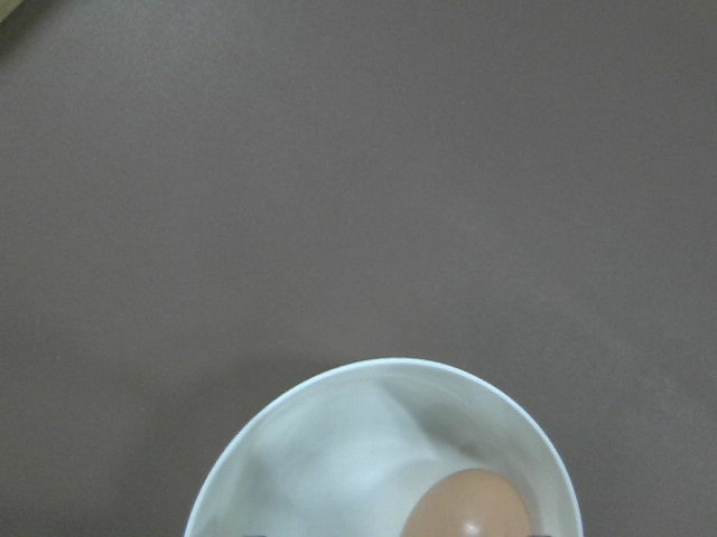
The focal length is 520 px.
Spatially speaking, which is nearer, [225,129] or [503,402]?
[503,402]

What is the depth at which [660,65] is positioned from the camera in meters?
0.230

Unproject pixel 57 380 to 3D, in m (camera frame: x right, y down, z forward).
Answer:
(-0.104, 0.038, 0.180)

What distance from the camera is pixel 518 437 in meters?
0.169

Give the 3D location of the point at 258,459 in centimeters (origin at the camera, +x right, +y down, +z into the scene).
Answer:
(-3.5, 6.5, 17.9)

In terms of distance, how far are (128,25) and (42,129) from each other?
0.163 feet

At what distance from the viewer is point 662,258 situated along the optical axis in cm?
22.3

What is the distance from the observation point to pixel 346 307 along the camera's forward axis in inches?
7.81

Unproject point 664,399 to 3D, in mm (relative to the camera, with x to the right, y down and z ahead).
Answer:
(128, 54, 218)

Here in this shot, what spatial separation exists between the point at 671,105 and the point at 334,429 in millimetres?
201

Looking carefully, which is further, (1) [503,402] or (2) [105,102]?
(2) [105,102]

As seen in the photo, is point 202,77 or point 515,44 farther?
point 515,44

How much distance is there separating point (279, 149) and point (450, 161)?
68 millimetres

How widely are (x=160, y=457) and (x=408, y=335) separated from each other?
100 mm

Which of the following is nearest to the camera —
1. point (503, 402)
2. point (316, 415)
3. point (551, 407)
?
point (503, 402)

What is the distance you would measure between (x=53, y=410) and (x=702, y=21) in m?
0.314

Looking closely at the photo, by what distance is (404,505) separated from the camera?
190mm

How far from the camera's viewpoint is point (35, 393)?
7.02 inches

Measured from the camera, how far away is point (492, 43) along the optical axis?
217 mm

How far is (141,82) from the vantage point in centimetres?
19.2

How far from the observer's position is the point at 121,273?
0.186m

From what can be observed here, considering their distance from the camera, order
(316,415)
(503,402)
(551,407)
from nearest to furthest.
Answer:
1. (503,402)
2. (316,415)
3. (551,407)

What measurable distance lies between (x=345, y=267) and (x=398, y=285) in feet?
0.071
